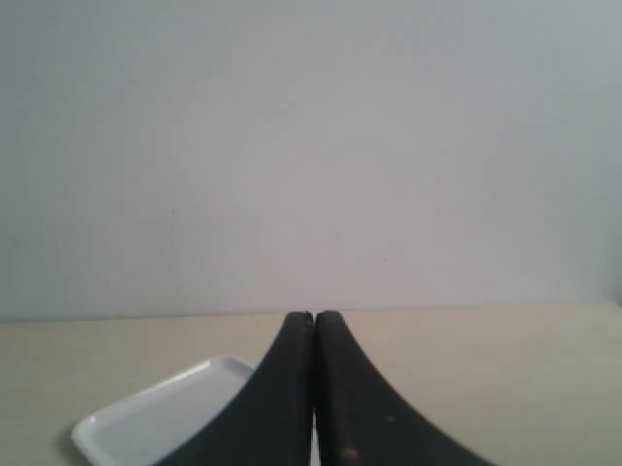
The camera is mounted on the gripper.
Estimate the distance from the camera to the surface at (x=57, y=379).
57.5cm
Checking: how far is the surface at (x=545, y=404) from my camera right now?
49.9cm
Let me know whether the surface at (x=276, y=147) is farther from the camera than 29cm. (Y/N)
Y
I need to know which of the surface at (x=300, y=339) and the surface at (x=135, y=189) is farther from the camera.
The surface at (x=135, y=189)
Between the surface at (x=135, y=189) and the surface at (x=300, y=339), how far is it?
62.0cm
From the camera, how far is the surface at (x=102, y=233)?
68.7cm
From where this photo was taken, how far away is the surface at (x=346, y=209)?
68.5cm
